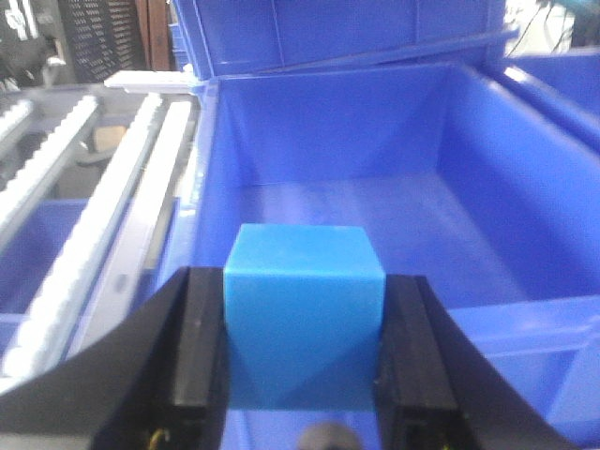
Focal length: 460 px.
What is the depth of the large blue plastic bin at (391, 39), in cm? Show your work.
True size ≈ 43.9 cm
Endpoints: (186, 39), (505, 39)
Size in pixels = 505 − 186 = 319 px
Depth = focal length × true size ÷ size in pixels = 460 × 43.9 ÷ 319 = 63.3 cm
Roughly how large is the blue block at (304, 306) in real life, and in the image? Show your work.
True size ≈ 4.6 cm
Endpoints: (303, 407), (305, 226)
Size in pixels = √((305 − 303)² + (407 − 226)²) = 181 px
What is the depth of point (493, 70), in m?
0.610
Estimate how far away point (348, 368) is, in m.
0.105
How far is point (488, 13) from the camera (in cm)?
63.9
